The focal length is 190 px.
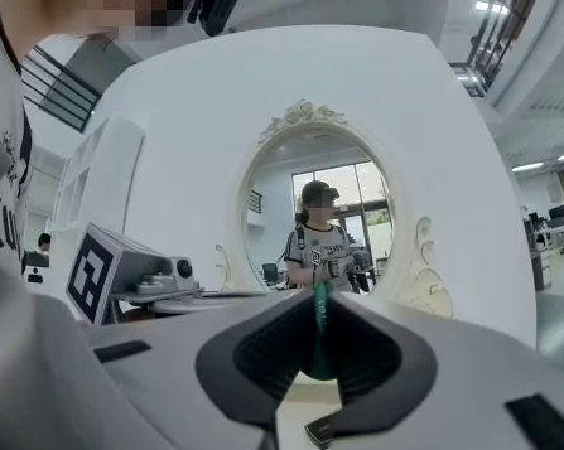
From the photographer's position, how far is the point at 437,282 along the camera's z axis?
344 mm

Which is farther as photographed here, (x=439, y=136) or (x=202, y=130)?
(x=202, y=130)

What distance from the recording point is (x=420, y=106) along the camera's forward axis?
427 mm

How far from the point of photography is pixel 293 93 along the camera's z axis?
62.2 cm

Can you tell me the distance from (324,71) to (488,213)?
0.759 m

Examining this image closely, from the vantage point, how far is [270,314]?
88mm

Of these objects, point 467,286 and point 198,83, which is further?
point 198,83

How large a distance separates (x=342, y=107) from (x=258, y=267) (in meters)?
0.581

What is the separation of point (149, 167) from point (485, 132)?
4.662 feet

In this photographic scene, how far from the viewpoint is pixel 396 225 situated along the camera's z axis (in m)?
0.393

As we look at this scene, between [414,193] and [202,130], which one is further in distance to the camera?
[202,130]

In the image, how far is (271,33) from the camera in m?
0.769

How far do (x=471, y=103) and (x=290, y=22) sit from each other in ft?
14.017

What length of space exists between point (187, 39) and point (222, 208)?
177.68 inches

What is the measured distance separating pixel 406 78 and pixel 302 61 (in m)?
0.453

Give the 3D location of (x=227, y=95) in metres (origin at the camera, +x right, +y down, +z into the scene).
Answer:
(-0.277, -0.580, 0.766)

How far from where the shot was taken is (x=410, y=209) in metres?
0.380

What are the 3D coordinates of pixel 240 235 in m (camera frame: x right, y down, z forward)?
(-0.122, 0.030, 0.572)

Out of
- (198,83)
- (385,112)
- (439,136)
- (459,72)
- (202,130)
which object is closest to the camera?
(439,136)

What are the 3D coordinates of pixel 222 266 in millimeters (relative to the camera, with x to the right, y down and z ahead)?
(-173, 122, 569)

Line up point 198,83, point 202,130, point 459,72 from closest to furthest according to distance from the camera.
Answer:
point 202,130 → point 198,83 → point 459,72

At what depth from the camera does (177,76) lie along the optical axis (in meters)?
1.035

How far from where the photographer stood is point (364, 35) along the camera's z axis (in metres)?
0.546
